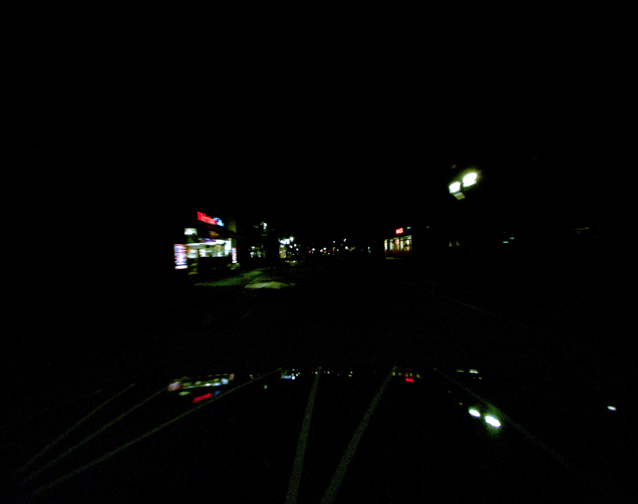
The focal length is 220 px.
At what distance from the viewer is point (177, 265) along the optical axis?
11.1m

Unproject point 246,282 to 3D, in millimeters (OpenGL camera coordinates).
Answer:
(-4376, -1619, -13184)

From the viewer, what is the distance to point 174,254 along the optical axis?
1109 cm

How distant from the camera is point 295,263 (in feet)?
81.7

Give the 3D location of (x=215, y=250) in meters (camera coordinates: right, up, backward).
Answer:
(-8.65, 0.30, -18.51)

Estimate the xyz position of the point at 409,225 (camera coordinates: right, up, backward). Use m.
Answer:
(5.99, 1.92, -14.99)

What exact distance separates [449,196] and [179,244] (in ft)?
78.4

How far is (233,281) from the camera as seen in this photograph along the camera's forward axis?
13917 mm

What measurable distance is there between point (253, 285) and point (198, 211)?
5.78m

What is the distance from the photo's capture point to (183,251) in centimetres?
1170

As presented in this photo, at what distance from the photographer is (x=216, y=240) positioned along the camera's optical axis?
51.5 feet

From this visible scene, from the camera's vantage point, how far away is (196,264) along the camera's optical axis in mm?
13065

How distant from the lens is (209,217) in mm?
14589

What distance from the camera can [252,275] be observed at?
17.5m
